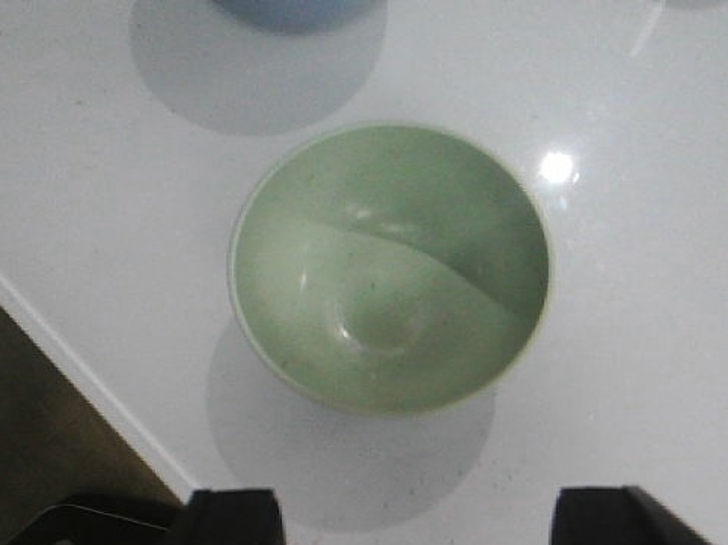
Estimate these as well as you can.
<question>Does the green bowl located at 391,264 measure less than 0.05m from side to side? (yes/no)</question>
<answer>no</answer>
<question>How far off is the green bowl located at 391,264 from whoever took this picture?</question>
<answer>About 35.4cm from the camera.</answer>
